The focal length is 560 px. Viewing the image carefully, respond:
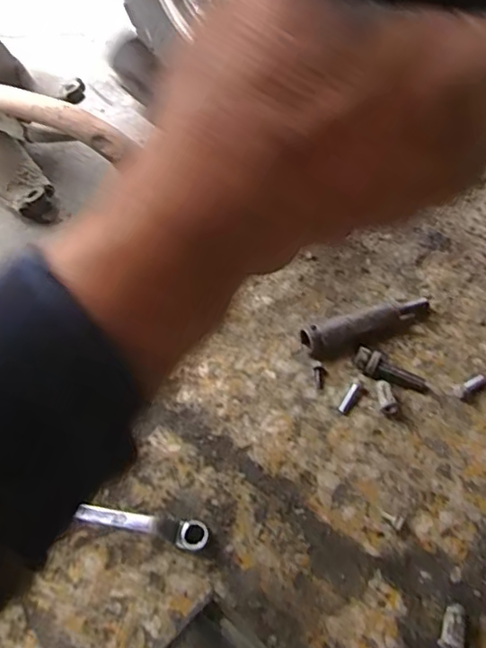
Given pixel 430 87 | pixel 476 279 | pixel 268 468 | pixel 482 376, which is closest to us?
pixel 430 87

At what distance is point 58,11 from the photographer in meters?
1.50

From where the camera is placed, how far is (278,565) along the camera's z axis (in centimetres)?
35.0

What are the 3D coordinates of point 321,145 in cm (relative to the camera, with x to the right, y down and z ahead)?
(1.8, -4.0, 12.3)

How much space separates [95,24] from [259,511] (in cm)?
157.6

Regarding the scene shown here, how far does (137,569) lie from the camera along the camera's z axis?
34.4 centimetres

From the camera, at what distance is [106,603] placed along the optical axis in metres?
0.33

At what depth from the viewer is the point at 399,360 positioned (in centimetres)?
44.9

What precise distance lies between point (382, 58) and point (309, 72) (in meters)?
0.02

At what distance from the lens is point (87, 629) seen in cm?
32.3

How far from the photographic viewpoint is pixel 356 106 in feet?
0.39

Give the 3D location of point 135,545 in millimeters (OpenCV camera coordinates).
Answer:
(-67, 136, 353)

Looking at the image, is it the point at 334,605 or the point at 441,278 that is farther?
the point at 441,278

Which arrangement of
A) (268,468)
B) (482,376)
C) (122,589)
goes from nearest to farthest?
(122,589), (268,468), (482,376)

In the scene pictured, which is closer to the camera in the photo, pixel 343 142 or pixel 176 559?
pixel 343 142

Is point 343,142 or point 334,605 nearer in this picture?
point 343,142

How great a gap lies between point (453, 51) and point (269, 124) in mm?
42

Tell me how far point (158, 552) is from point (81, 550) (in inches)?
1.86

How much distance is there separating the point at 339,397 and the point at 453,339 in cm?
11.5

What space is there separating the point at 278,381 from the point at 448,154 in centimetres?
31.6

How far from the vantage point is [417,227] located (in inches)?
21.87

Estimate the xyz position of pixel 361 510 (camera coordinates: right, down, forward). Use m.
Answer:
(0.077, 0.120, 0.373)

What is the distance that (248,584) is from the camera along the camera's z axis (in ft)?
1.12
